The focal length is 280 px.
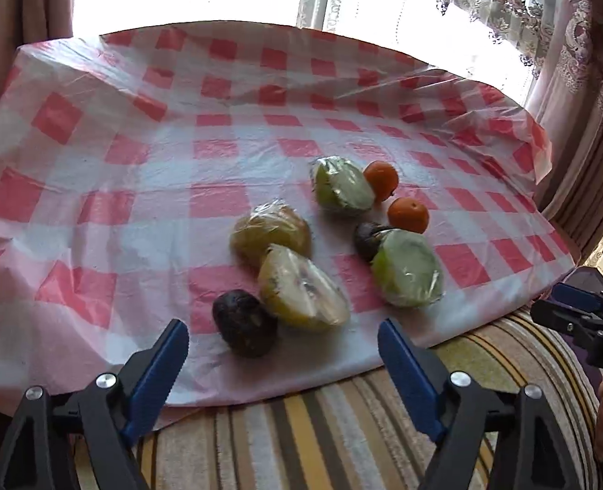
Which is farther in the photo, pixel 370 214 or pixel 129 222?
pixel 370 214

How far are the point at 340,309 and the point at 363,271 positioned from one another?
64mm

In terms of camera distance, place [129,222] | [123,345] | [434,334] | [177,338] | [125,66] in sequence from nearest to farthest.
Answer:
[177,338] < [123,345] < [434,334] < [129,222] < [125,66]

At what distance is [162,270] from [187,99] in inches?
14.50

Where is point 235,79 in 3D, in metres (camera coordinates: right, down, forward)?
(-0.124, -0.326, 0.477)

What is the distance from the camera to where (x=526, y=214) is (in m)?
0.398

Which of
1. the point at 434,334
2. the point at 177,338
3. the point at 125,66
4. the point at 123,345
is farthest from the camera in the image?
the point at 125,66

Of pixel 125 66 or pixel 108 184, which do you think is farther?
pixel 125 66

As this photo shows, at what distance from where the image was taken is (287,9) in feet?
1.872

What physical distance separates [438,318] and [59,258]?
11.96 inches

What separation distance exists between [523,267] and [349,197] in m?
0.256

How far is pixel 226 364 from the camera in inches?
6.01

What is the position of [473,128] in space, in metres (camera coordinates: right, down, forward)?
(0.397, -0.265, 0.520)

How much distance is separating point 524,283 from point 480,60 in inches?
35.21

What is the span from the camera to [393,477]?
10.2 centimetres

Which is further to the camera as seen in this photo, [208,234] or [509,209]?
[509,209]

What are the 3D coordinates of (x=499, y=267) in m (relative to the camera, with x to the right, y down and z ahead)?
(0.230, 0.024, 0.269)

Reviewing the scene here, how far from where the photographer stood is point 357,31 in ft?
1.967

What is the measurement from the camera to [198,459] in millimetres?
106

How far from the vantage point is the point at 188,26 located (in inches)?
16.57

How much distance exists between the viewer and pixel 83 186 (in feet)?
0.756

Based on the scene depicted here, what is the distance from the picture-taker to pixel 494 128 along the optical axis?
1.532 ft

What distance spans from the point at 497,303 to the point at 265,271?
0.743ft
